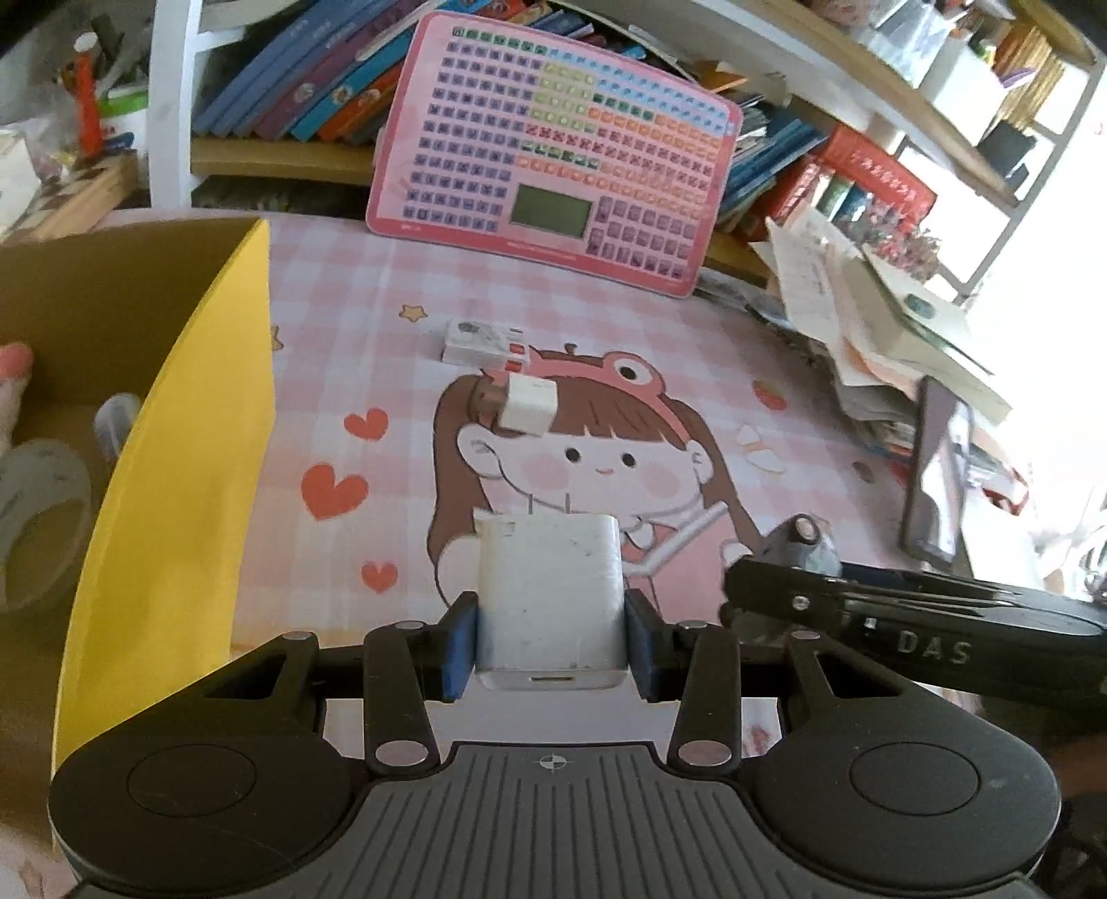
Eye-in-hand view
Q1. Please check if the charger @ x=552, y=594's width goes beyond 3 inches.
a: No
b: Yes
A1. a

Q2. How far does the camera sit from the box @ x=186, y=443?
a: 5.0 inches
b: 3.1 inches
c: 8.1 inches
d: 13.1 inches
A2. a

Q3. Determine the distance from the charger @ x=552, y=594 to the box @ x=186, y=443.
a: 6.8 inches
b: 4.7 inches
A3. b

